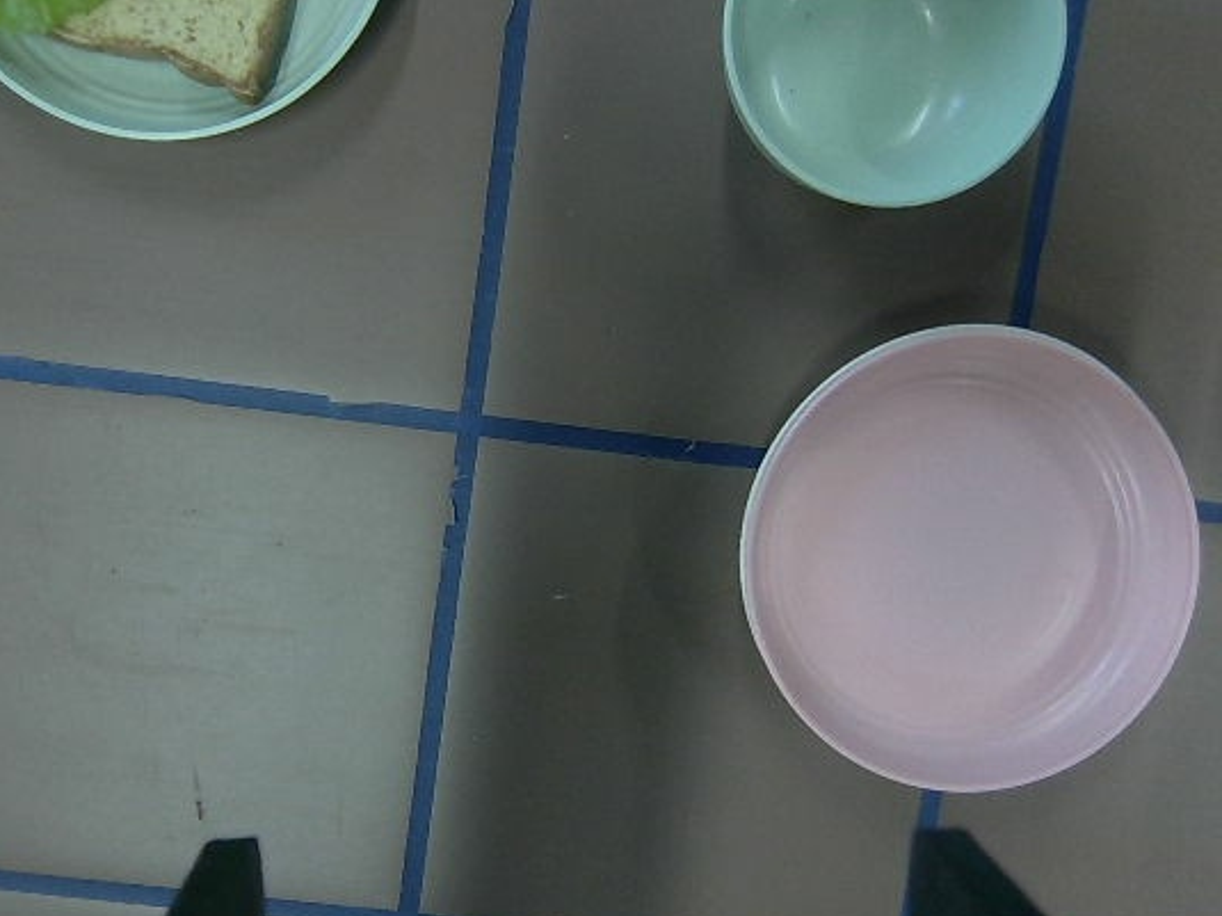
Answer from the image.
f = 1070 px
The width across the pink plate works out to 20 cm.
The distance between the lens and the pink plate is 49 cm.
